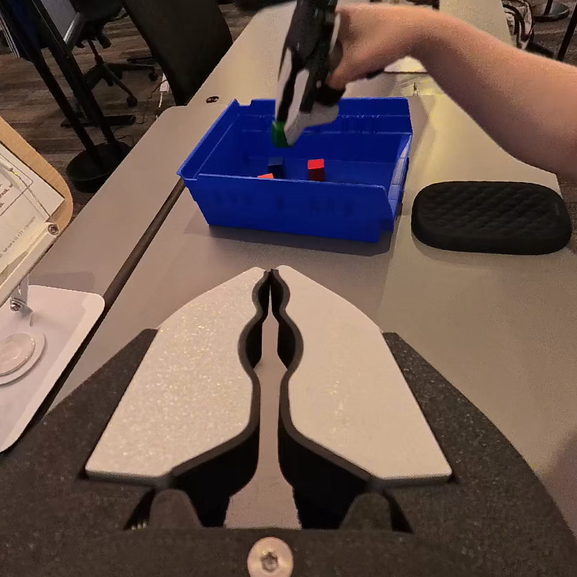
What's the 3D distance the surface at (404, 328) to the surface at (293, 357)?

Roughly 14.7in.

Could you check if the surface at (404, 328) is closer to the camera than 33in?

Yes

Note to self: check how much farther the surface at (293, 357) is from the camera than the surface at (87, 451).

by 1.1in

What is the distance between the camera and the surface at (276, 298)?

Estimated at 4.5in.

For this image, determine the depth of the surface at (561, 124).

15.9in or so.

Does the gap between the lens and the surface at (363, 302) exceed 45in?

No

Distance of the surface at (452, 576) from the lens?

Roughly 1.9in.

